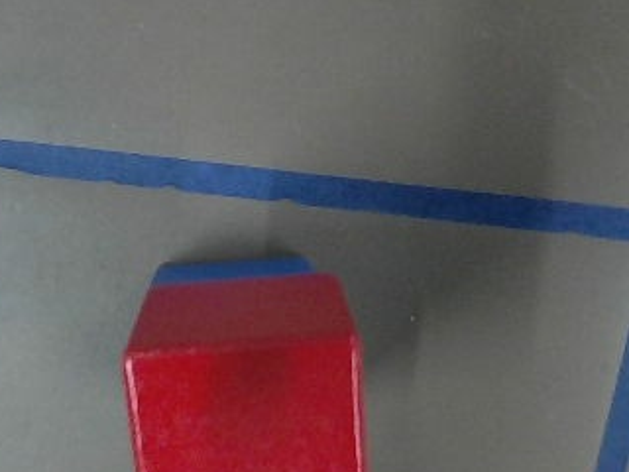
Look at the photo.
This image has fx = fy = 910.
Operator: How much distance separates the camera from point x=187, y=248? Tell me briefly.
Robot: The depth is 0.279m.
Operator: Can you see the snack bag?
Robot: no
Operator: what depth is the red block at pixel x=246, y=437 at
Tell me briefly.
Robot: Around 0.192m.
